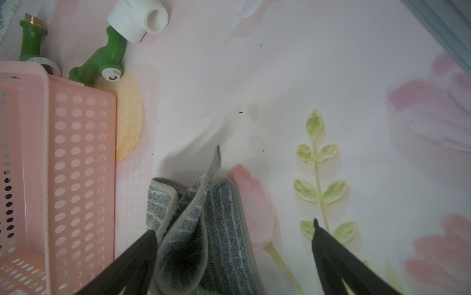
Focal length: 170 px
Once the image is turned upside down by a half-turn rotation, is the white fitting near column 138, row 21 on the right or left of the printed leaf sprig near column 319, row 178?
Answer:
right
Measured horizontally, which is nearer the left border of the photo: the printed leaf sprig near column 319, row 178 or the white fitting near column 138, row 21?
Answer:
the white fitting
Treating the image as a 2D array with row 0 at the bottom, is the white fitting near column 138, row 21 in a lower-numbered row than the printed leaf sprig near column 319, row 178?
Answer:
no
